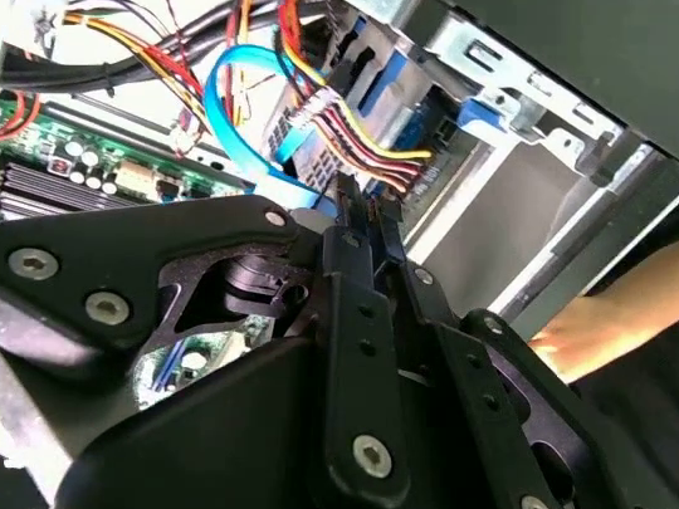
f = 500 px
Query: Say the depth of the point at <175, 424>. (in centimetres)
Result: 6.3 centimetres
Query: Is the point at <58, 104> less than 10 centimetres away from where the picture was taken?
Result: no
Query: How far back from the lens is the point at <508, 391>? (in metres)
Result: 0.111 metres
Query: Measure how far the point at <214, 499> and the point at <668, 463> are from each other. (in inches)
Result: 29.2 inches
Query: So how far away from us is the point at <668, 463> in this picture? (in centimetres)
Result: 62.6 centimetres
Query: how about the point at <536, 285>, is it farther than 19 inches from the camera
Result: no
